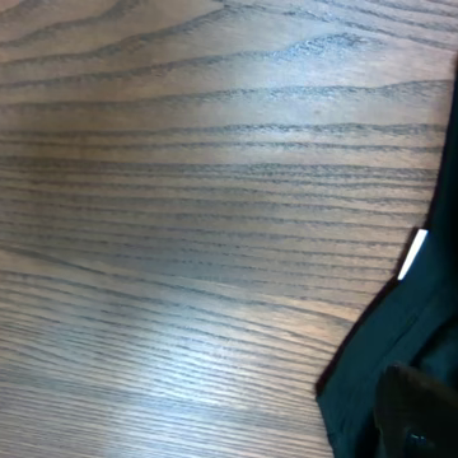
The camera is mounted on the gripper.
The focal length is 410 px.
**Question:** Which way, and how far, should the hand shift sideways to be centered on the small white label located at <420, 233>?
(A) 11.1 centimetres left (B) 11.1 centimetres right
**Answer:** B

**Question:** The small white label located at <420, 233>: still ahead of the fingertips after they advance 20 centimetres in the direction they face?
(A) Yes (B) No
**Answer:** B

